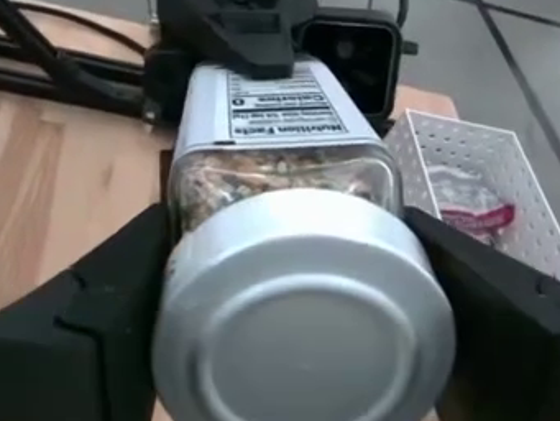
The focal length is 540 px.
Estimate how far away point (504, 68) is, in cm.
285.7
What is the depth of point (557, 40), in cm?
326.6
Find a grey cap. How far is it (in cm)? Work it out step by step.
Position in the image: (304, 341)
Opposite edges: (160, 309), (449, 309)
Apparent span = 449 - 160 = 289 px
Physical span ~ 4.0 cm
Depth = focal length * physical span / apparent span = 540 * 4.0 / 289 = 7.5 cm
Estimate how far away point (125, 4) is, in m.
2.32
